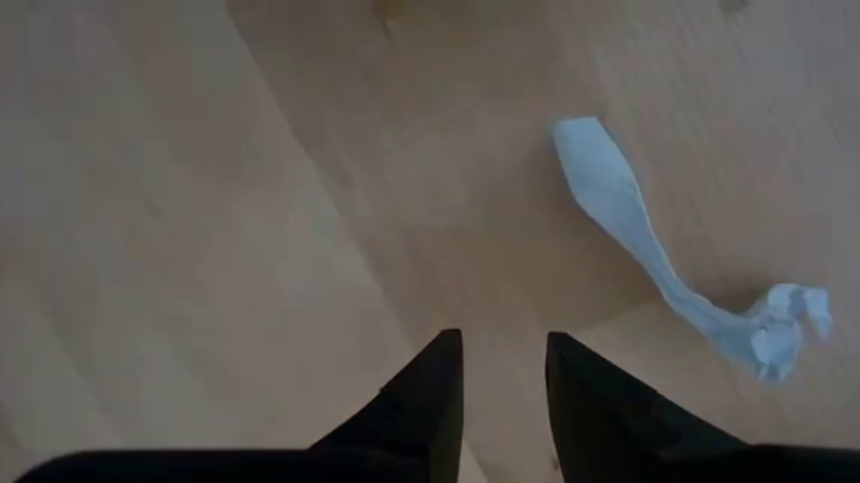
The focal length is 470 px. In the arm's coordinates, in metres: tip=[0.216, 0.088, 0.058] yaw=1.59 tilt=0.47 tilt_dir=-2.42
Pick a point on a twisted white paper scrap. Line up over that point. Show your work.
Twisted white paper scrap: at (674, 281)
Going straight down, the gripper lands at: (543, 314)
Offset right in the image ≈ 0.046 m
Offset up in the image ≈ 0.013 m
Image right, in the arm's axes = (cos(yaw), sin(yaw)) = (cos(1.59), sin(1.59)) = (-0.019, 1.000)
Image up, in the arm's axes = (-sin(yaw), cos(yaw)) = (-1.000, -0.019)
Move = offset right × image right + offset up × image up = 0.046 × (-0.019, 1.000) + 0.013 × (-1.000, -0.019) = (-0.014, 0.046) m
Goal = tip + move = (0.216, 0.088) + (-0.014, 0.046) = (0.202, 0.134) m
Distance to move = √((-0.014)² + 0.046²) = 0.048 m
Lined up already (within 0.02 m)? 0.048 ≥ 0.02, so no
